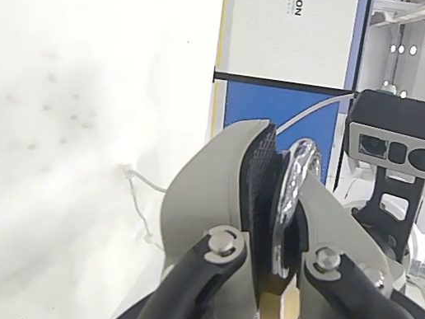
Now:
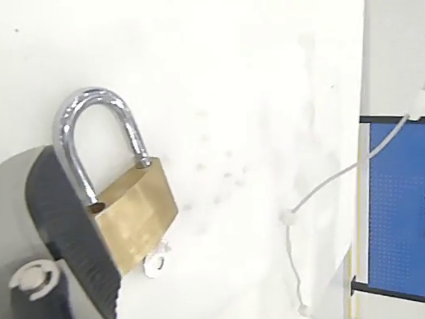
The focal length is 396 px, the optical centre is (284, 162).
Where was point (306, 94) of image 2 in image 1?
[161, 47]
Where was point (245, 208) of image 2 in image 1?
[91, 152]
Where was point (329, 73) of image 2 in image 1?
[186, 29]
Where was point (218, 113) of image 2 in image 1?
[68, 57]
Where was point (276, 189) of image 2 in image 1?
[124, 135]
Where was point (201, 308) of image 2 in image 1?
[42, 243]
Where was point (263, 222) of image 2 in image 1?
[109, 166]
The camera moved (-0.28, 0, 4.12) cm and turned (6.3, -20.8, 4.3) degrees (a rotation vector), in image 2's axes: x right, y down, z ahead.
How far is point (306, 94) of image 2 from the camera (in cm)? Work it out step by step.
In image 1: (161, 47)
Lens distortion: small
Without the rotation = (161, 47) rotated by (-6.3, 20.8, -4.3) degrees = (304, 101)
Shift in y = 101 − 94 = 7 px, too small to triangulate
Depth by eye ≈ 38.8 cm
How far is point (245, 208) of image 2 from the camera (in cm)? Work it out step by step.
In image 1: (91, 152)
Lens distortion: small
Without the rotation = (91, 152) rotated by (-6.3, 20.8, -4.3) degrees = (249, 203)
Shift in y = 203 − 208 = -5 px, too small to triangulate
Depth by eye ≈ 29.2 cm
